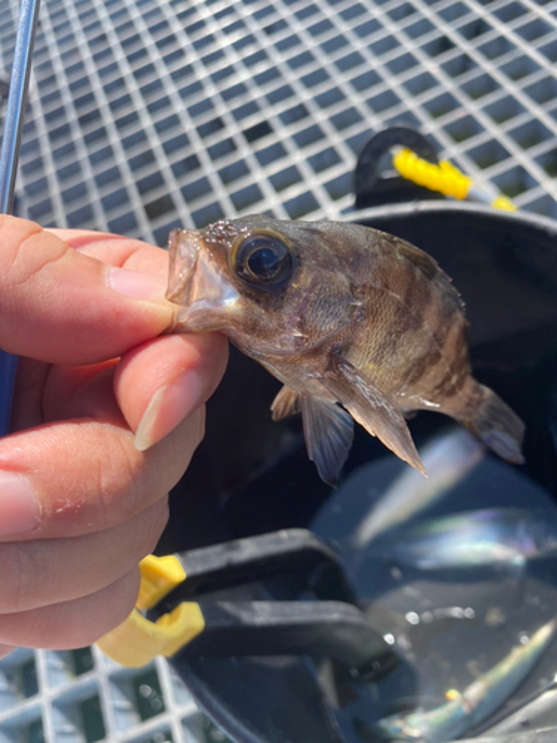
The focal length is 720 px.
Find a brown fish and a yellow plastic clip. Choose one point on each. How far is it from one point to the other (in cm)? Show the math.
Brown fish: pixel (339, 329), depth ≈ 16.7 cm
Yellow plastic clip: pixel (159, 632), depth ≈ 18.3 cm
Difference in the image plane ≈ 8.8 cm
Depth difference = 18.3 − 16.7 = 1.6 cm
Distance = √(difference in the image plane² + depth difference²) = √(8.8² + 1.6²) = 8.9 cm
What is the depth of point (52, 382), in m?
0.17
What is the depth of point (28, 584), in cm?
14.7
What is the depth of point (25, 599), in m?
0.15
